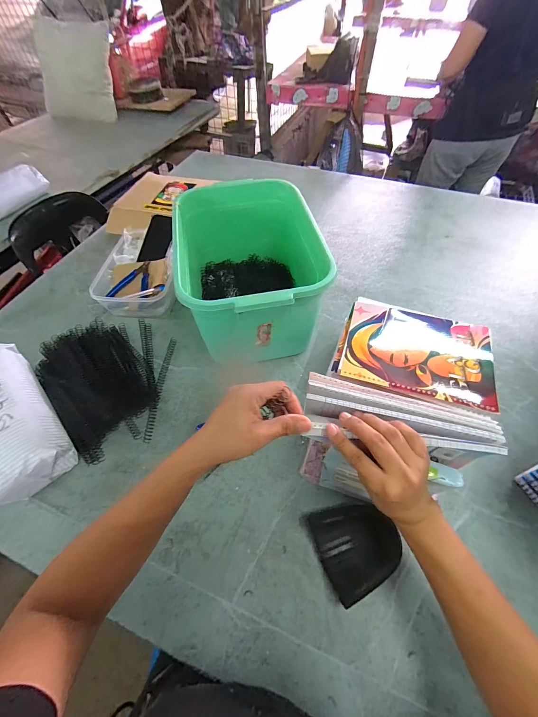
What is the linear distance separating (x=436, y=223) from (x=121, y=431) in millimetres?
940

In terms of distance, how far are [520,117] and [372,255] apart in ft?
4.02

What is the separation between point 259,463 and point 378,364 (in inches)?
9.19

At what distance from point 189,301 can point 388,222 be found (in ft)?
2.25

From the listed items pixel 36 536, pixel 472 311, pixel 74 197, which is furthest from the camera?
pixel 74 197

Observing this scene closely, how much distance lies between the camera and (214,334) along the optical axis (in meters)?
0.49

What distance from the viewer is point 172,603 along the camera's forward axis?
14.38 inches

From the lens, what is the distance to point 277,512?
1.368 feet

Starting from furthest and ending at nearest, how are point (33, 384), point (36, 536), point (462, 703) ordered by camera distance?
point (33, 384), point (36, 536), point (462, 703)

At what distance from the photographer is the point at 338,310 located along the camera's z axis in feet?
2.09

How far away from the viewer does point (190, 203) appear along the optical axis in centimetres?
59.5

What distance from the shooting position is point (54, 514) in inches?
16.91

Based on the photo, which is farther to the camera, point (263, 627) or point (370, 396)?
point (263, 627)

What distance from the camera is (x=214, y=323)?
0.46 m

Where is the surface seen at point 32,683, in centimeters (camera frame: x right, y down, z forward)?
(-16.6, 22.9, 20.5)

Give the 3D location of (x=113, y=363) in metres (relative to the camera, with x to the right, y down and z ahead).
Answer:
(-0.287, 0.008, 0.538)

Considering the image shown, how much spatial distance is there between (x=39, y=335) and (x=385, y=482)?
2.464 ft

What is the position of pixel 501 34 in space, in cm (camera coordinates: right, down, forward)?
(89.7, -125.0, 112.4)

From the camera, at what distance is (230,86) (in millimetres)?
1900

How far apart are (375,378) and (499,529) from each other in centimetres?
26.8

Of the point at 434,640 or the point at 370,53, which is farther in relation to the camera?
the point at 370,53

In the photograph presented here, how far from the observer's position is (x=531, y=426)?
485 mm
